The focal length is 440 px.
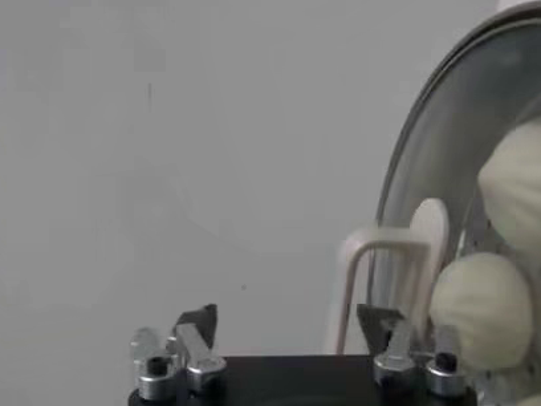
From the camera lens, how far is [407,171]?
1.095 feet

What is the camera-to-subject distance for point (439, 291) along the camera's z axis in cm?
30.0

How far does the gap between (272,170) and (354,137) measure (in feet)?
0.36

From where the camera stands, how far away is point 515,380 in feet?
0.92

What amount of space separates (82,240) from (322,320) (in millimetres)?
306

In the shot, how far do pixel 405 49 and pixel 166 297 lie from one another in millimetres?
419

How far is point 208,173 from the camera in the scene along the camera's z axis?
525 millimetres

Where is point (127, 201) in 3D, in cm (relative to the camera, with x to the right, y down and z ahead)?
(-17.0, -0.2, 51.7)

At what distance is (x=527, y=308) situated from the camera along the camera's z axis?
271 millimetres

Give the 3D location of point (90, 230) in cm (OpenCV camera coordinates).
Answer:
(-21.4, 3.2, 51.5)

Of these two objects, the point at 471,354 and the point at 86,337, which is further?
the point at 86,337

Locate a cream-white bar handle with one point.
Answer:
(386, 238)

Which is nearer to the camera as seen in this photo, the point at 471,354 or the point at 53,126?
the point at 471,354

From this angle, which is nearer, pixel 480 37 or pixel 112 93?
pixel 480 37

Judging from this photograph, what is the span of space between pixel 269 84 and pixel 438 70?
27.8 cm

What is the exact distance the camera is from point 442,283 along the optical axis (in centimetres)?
30.3

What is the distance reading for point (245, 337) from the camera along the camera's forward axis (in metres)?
0.53

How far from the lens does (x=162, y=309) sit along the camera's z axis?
52.0cm
